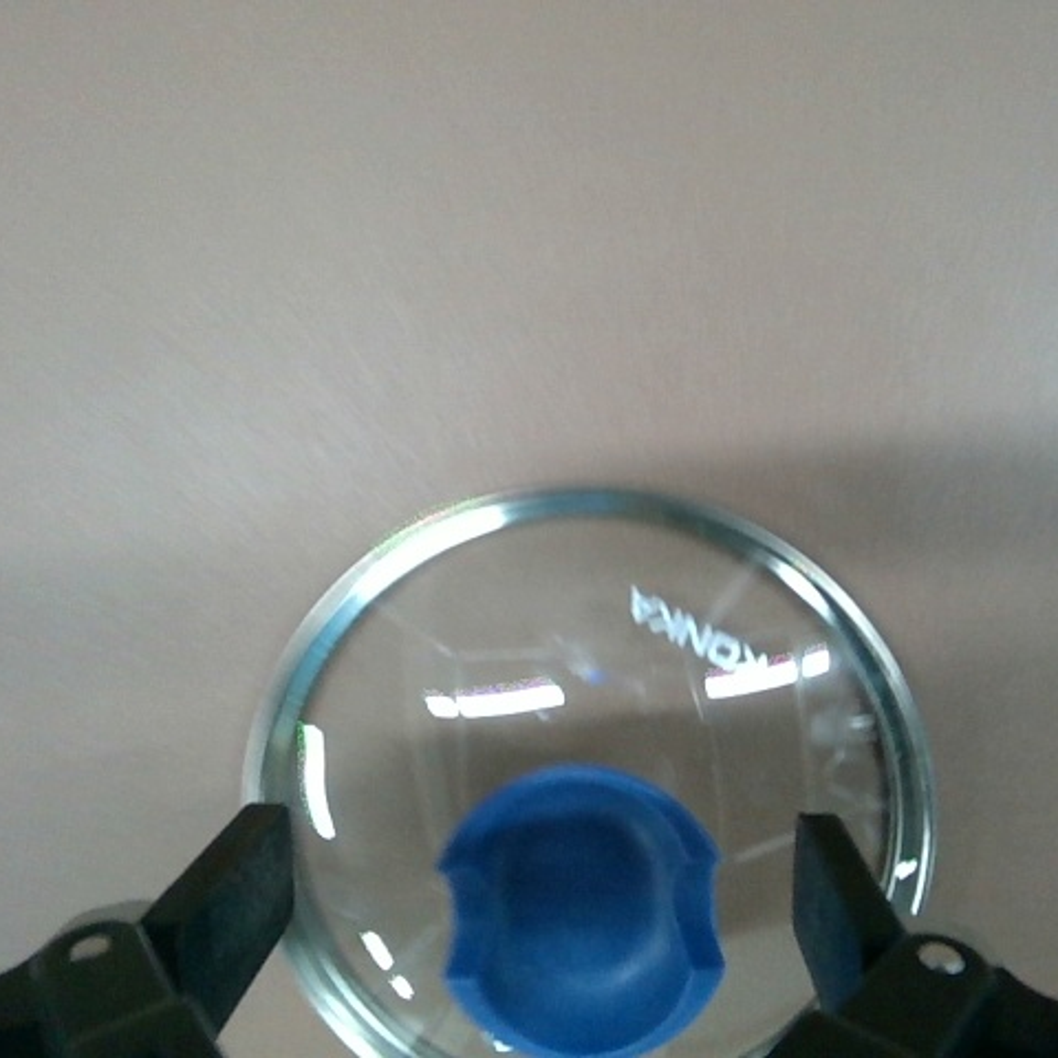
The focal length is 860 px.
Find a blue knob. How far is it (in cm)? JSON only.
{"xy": [578, 871], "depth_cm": 16.4}
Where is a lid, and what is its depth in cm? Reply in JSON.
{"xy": [638, 633], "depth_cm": 21.7}
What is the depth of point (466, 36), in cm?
20.7
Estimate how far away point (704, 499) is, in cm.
21.4
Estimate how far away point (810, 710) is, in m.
0.217
